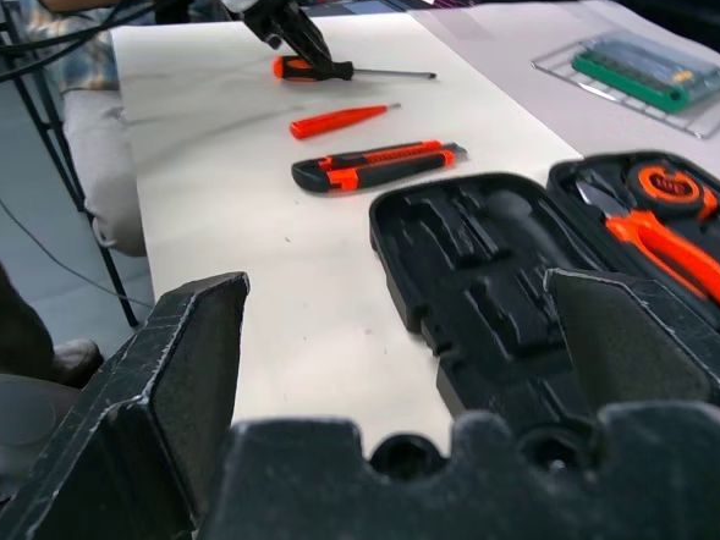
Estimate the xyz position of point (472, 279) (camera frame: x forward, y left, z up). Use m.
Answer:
(0.295, -0.069, -0.005)

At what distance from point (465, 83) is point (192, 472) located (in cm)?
53.8

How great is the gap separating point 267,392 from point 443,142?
0.945ft

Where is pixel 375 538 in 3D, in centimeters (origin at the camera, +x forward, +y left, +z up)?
(4.0, -0.1, -2.2)

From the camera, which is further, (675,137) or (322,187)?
(675,137)

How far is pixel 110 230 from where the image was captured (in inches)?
32.03

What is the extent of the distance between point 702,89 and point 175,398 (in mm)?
642

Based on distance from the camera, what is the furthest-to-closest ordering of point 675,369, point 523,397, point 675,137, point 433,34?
point 433,34 → point 675,137 → point 523,397 → point 675,369

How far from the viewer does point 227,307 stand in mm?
89

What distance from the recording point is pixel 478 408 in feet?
0.74

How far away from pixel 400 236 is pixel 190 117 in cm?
24.2

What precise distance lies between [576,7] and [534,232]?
63.3cm

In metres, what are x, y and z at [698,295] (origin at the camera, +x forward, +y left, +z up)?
(0.276, -0.197, -0.015)

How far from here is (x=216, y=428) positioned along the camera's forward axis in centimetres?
7.5

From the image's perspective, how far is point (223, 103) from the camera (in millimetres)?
455

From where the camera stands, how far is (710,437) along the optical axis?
0.05 meters

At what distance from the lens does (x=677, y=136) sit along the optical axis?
1.568ft

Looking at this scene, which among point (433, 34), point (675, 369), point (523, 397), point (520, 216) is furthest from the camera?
point (433, 34)

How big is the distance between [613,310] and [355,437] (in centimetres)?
5.0

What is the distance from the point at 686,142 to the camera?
1.546 feet

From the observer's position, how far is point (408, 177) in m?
0.39

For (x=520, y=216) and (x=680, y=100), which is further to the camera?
(x=680, y=100)

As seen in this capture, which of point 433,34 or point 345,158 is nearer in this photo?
point 345,158
